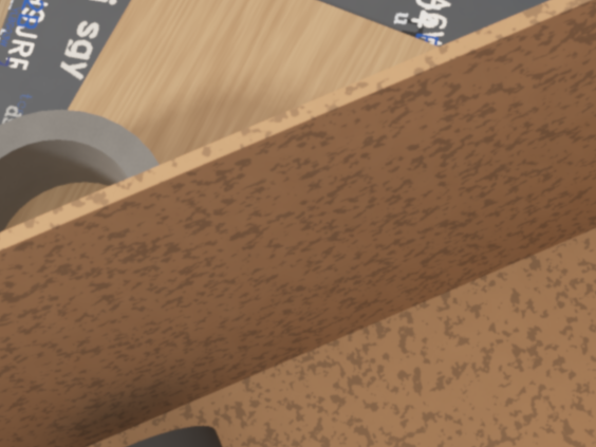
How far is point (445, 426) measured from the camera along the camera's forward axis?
1.757 feet

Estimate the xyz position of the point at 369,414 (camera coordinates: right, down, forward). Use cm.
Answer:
(3.0, 7.9, 54.0)

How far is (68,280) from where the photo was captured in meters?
0.38

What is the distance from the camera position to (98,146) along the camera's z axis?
0.54m

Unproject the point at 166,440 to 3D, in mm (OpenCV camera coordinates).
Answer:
(-49, 81, 485)

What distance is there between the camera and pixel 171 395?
52.8cm

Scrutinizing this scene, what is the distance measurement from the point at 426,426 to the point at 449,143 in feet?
0.56

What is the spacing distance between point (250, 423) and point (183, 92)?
15.9cm

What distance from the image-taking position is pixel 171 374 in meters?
0.50

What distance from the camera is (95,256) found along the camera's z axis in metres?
0.37

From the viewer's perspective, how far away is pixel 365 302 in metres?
0.52

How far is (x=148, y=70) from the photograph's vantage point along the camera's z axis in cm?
60.8

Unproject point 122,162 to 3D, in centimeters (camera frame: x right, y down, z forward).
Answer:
(-7.3, -2.5, 53.9)

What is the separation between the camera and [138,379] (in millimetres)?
492

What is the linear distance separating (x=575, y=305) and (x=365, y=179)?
18.0 cm
